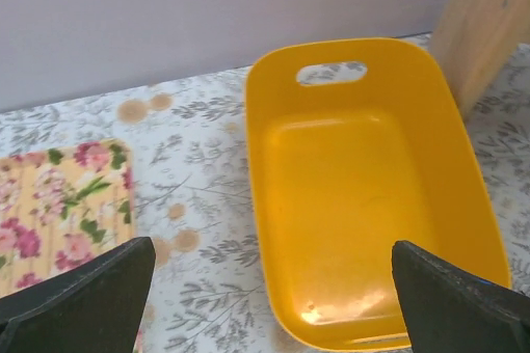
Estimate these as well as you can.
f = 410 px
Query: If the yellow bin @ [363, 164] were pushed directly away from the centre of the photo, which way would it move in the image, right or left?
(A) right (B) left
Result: A
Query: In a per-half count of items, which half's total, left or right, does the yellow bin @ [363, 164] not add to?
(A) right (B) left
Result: B
